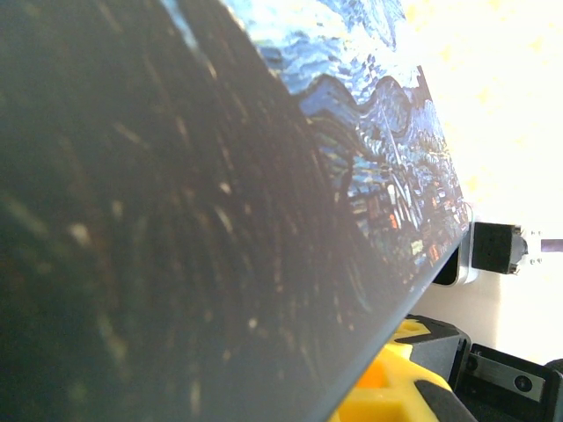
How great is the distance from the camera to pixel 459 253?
159 mm

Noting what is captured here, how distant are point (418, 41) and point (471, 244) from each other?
0.554m

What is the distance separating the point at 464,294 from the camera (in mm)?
166

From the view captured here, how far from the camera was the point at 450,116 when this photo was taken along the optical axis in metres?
0.583

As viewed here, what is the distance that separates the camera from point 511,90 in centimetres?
53.8

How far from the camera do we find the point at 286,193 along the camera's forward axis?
5.3 cm

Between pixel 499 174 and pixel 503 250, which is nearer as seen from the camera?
pixel 503 250

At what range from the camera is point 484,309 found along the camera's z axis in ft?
0.533

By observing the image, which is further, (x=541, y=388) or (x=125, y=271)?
(x=541, y=388)

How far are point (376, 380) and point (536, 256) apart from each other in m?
0.143

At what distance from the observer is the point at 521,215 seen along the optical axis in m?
0.547

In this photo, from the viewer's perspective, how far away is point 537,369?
14.1 centimetres

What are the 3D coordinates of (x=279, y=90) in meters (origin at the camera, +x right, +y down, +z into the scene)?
(0.000, -0.019, 0.055)

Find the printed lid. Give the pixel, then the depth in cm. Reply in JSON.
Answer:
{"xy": [352, 132], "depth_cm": 7.0}

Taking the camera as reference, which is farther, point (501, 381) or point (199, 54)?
point (501, 381)

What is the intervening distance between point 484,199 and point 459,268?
1.601 feet

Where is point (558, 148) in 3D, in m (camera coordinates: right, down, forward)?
(0.424, -0.096, 0.517)

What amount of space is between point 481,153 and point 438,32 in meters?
0.216
